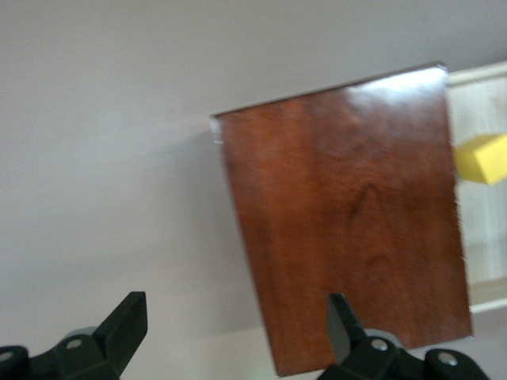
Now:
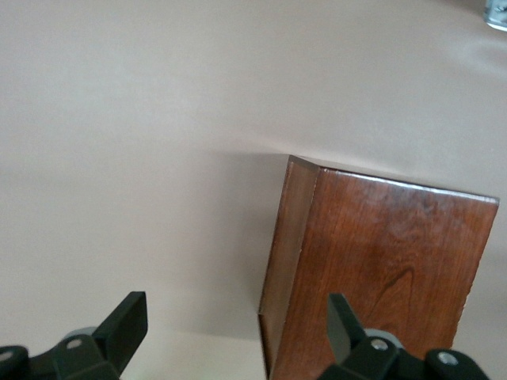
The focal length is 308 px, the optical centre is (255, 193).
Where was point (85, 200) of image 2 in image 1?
[64, 246]
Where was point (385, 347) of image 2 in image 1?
on the gripper
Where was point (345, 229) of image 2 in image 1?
[273, 170]
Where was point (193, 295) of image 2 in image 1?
[200, 298]
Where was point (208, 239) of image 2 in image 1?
[189, 238]
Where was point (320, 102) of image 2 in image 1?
[236, 56]
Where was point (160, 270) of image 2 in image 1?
[158, 285]
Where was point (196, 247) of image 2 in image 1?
[181, 251]
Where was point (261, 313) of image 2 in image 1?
hidden
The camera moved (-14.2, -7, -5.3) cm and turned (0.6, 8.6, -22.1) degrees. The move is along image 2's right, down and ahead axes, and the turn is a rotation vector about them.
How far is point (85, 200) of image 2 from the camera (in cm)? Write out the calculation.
Same point in image 1: (64, 246)
Lens distortion: small
Corrected for the turn = (64, 246) rotated by (-0.6, -8.6, 22.1) degrees = (-14, 161)
Disparity in x = -14 - 85 = -99 px
Pixels from centre = -14 - 255 = -269 px
Depth = (focal length * move right - pixels from centre * move ahead) / disparity = (308 * (-14.2) - (-269) * (-5.3)) / (-99) = (-4373.6 - 1425.7) / (-99) = -5799.3 / (-99) = 58.6 cm
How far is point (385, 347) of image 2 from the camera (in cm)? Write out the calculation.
Same point in image 1: it moves with the camera, so can't triangulate
Depth by eye: about 10.4 cm
